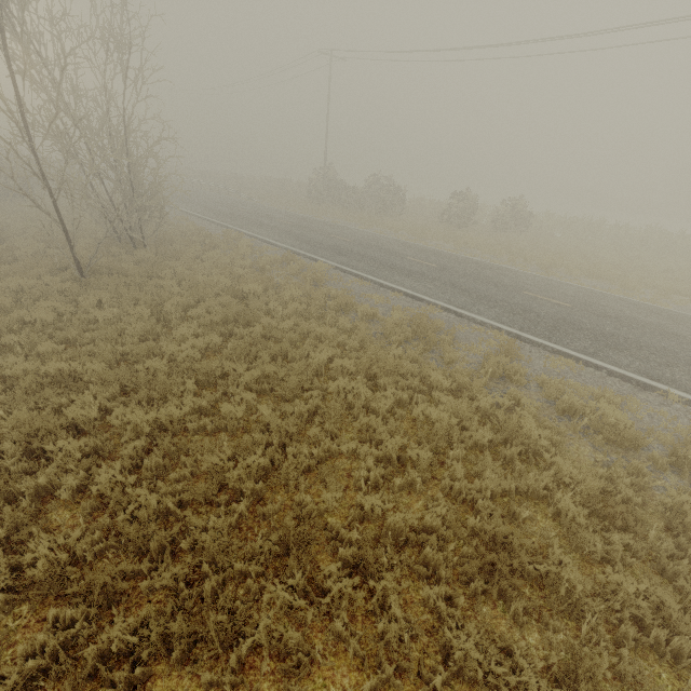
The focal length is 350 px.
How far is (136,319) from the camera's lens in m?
10.1

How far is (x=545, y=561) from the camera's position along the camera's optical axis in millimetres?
4672

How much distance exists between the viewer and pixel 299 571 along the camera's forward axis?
13.7 ft

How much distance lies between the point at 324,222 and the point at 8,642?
2443cm

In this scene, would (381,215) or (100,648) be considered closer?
(100,648)

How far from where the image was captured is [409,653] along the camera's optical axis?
12.5ft

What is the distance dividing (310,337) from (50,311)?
752 centimetres

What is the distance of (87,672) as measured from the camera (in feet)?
11.3

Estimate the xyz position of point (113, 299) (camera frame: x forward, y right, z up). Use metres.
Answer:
(11.23, -7.53, 1.49)

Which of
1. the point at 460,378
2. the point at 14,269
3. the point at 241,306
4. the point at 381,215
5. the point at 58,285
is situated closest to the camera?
the point at 460,378

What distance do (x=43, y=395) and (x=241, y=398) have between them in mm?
3705

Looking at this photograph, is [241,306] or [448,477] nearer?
[448,477]

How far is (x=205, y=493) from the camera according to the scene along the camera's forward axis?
17.4ft

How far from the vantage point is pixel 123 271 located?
42.7 feet

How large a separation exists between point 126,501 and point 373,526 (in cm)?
367

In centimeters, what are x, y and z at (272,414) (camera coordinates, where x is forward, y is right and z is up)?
(672, -142, -133)

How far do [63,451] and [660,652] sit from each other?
334 inches

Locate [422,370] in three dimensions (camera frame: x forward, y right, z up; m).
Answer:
(8.76, 1.96, -0.64)

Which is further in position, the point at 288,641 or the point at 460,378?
the point at 460,378

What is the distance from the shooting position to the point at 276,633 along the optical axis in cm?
370

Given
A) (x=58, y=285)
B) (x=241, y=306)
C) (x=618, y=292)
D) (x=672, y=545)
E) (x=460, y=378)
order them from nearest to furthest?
(x=672, y=545), (x=460, y=378), (x=241, y=306), (x=58, y=285), (x=618, y=292)

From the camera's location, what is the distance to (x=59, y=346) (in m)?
8.30
